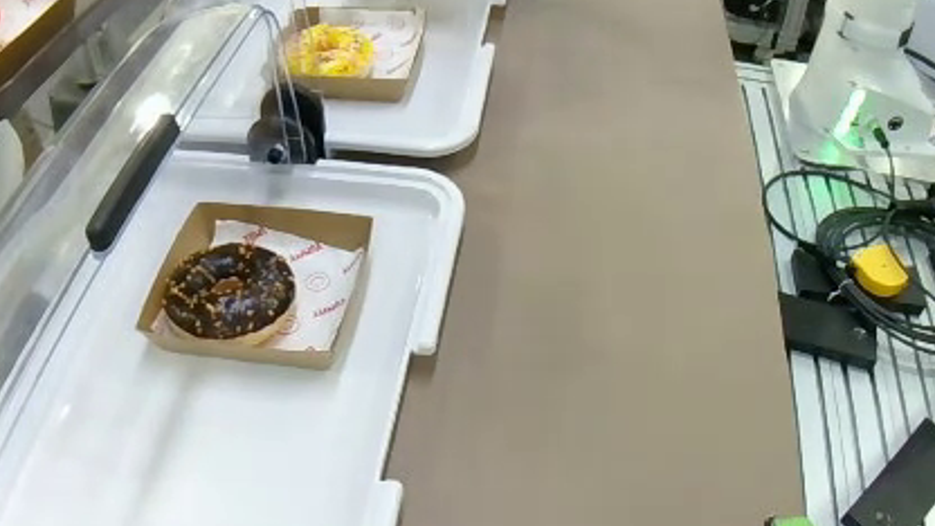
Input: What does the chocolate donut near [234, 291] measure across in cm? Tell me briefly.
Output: Edge to edge, the chocolate donut near [234, 291] spans 9.0 centimetres.
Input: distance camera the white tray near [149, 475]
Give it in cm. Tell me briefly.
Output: The camera sees the white tray near [149, 475] at a depth of 48.4 centimetres.
